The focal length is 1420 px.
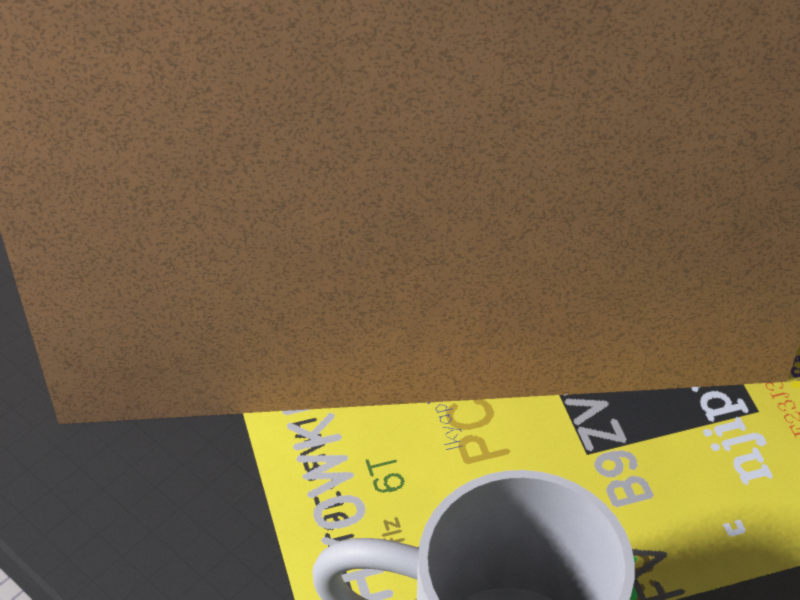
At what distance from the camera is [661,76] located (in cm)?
45.9

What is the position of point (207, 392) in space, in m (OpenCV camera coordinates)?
(-0.077, 0.037, 0.567)

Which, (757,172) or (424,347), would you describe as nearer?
(757,172)

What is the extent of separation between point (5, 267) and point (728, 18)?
1.128 feet

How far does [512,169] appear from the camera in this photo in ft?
1.594

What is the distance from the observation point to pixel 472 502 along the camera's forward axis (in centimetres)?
47.1

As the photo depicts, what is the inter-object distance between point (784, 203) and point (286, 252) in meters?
0.179

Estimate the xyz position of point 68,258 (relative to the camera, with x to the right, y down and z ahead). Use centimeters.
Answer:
(-11.7, -1.5, 50.3)

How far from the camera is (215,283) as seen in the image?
1.701ft

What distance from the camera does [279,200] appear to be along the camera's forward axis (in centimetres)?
48.9

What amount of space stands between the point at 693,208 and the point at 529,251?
0.061m

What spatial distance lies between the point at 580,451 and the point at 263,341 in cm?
13.4

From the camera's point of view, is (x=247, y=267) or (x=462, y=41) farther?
(x=247, y=267)

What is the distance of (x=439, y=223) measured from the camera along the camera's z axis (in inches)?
19.82

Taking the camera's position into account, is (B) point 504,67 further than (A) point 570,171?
No

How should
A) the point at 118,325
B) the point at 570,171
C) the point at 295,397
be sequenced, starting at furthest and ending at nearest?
1. the point at 295,397
2. the point at 118,325
3. the point at 570,171

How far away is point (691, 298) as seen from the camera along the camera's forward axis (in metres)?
0.545

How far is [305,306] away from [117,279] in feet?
0.230

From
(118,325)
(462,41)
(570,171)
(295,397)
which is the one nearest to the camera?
(462,41)

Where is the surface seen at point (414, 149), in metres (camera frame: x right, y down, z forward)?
(0.005, -0.050, 0.475)

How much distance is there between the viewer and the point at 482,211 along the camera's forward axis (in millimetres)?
500

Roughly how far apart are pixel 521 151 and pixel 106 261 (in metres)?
0.152

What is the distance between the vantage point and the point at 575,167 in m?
0.487
